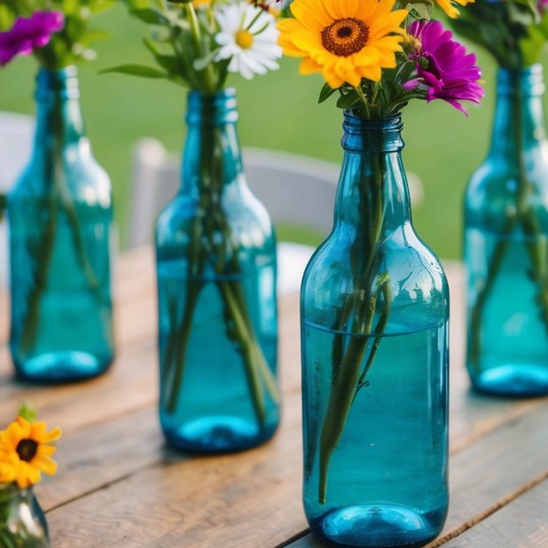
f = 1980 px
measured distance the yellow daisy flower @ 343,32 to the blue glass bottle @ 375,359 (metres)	0.216
